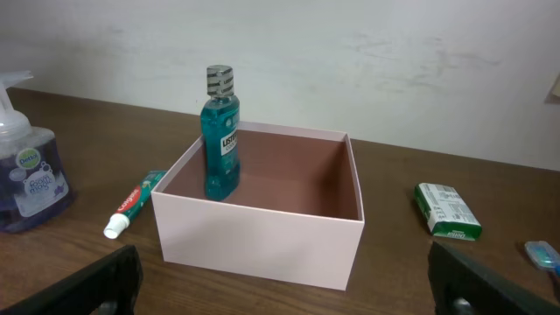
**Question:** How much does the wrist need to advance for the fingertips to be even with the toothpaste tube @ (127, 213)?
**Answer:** Still 206 millimeters.

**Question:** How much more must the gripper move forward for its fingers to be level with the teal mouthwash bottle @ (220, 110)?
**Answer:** 253 millimeters more.

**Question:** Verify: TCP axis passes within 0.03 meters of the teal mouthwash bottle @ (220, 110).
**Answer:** no

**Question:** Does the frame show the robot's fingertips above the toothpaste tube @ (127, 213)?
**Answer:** No.

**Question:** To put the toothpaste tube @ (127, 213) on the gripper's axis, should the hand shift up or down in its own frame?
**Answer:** Move down.

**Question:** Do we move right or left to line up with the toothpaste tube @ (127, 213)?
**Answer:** I'm going with left.

